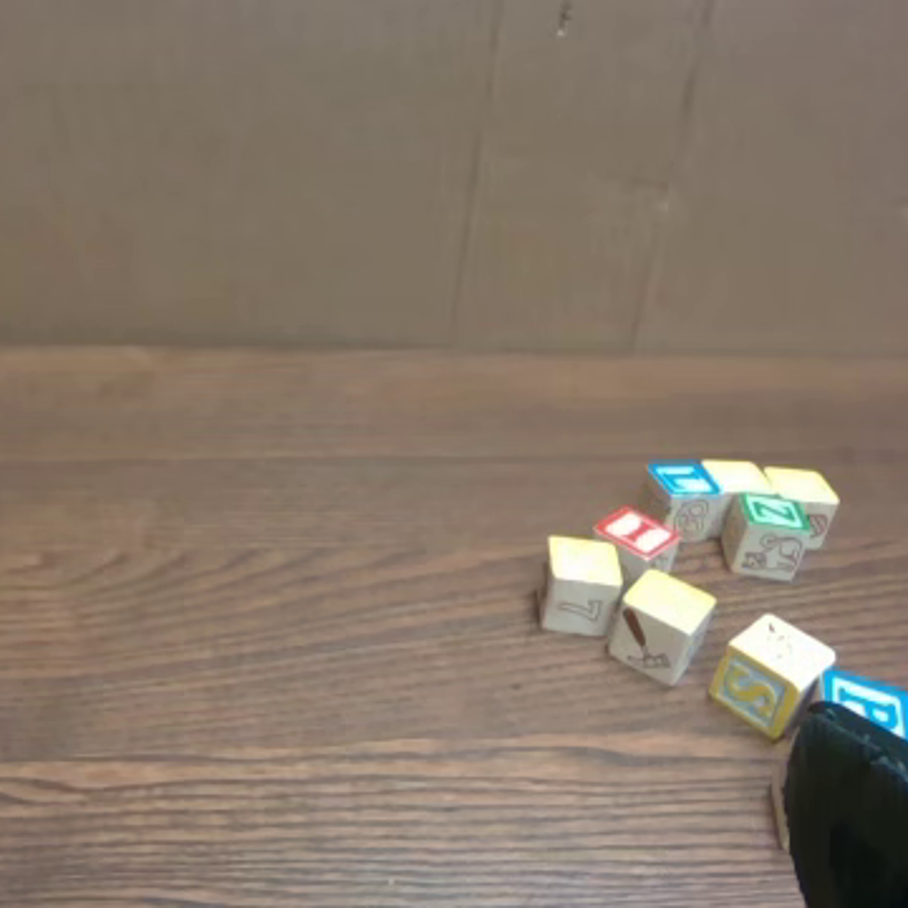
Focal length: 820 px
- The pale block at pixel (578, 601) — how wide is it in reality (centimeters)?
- About 3.1 cm across.
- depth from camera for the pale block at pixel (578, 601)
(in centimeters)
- About 35.1 cm from the camera.
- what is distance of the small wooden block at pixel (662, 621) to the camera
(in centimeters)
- The small wooden block at pixel (662, 621) sits about 32.6 cm away.
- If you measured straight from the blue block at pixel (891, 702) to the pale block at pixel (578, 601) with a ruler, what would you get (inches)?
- Around 4.6 in, point to point.
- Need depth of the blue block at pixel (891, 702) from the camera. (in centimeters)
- Estimated at 29.4 cm.
